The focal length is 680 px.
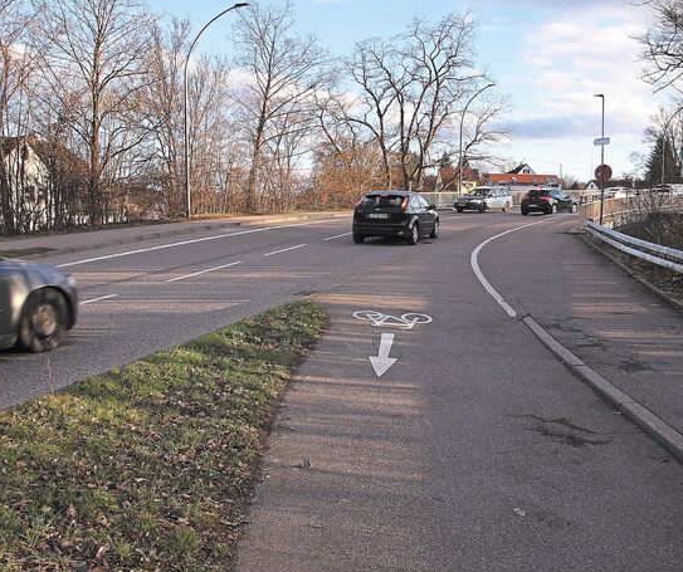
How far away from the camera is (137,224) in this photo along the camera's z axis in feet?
87.9

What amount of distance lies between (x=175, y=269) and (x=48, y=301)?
7327 millimetres

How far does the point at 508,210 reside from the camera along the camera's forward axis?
54.1 m

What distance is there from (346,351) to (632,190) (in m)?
29.4

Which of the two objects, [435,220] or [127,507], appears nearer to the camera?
[127,507]

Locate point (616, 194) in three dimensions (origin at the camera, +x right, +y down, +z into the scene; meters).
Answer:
(19.51, -6.51, 48.33)

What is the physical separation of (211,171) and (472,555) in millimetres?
39743

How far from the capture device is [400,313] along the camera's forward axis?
10.2m

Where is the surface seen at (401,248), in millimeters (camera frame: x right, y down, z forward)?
(1823, -1141, 20524)

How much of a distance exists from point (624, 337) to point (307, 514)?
6.37 metres

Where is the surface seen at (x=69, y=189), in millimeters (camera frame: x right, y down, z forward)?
(-9994, -3563, 24791)

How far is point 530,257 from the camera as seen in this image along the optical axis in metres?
18.9

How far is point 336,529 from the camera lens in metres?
3.63

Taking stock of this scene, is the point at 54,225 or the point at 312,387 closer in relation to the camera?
the point at 312,387

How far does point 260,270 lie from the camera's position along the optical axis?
580 inches

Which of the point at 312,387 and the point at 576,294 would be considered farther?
the point at 576,294

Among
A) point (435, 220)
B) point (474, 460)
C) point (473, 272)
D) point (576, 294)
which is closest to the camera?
point (474, 460)

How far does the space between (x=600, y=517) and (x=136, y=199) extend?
29.2 m

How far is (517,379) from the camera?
6766 mm

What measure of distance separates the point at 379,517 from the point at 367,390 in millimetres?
2518

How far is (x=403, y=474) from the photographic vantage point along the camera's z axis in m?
4.36

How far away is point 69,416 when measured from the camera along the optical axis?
15.8 feet

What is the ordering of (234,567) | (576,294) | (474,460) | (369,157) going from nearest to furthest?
(234,567) < (474,460) < (576,294) < (369,157)
